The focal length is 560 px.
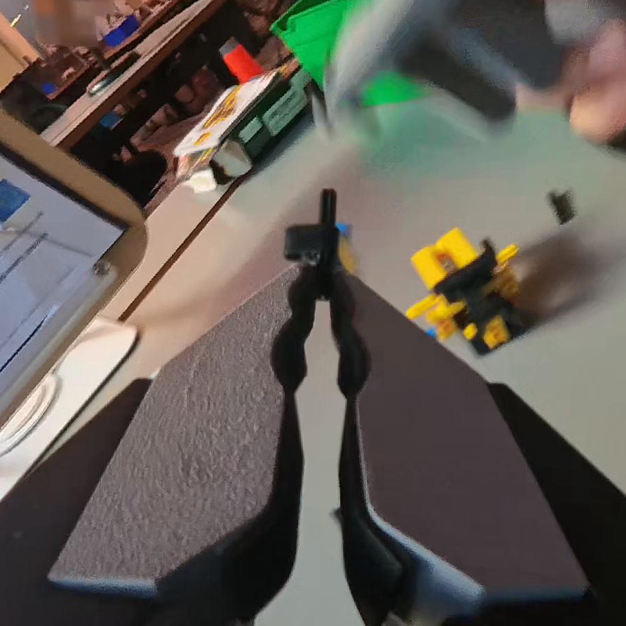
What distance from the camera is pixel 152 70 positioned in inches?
76.34

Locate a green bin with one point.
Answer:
(327,3)

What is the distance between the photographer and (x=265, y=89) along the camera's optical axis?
1.988ft

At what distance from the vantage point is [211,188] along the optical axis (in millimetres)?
599

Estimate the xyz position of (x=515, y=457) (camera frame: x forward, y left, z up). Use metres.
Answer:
(0.080, -0.030, -0.021)

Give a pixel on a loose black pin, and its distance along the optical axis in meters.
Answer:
(558, 206), 0.284 meters

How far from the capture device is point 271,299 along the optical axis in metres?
0.118

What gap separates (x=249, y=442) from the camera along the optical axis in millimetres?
83

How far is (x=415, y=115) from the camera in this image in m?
0.469

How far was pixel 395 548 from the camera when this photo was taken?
0.222 feet

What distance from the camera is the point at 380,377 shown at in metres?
0.095
